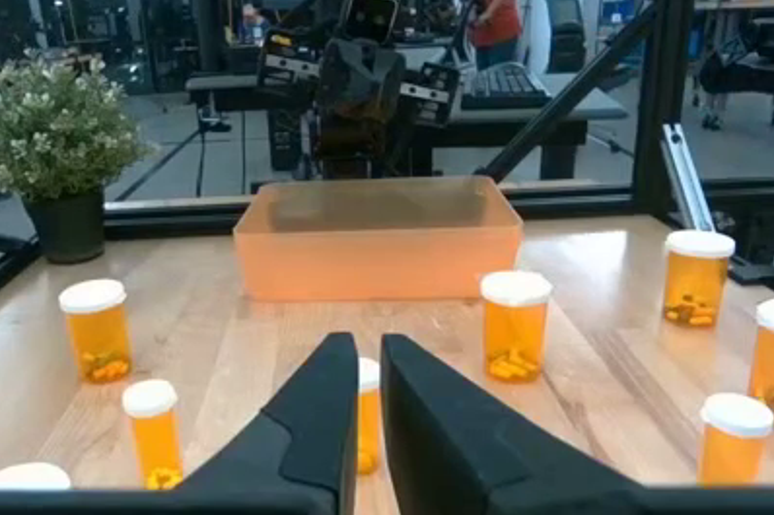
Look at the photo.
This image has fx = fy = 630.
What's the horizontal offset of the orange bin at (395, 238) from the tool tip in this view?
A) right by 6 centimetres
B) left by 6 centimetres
A
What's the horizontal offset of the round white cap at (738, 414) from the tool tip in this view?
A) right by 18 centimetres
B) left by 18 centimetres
A
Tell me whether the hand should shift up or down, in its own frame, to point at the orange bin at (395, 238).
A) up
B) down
B
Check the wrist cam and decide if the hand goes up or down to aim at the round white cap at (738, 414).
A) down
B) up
A
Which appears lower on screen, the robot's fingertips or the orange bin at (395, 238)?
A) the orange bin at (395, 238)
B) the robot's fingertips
B
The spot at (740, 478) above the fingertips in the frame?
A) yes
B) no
B
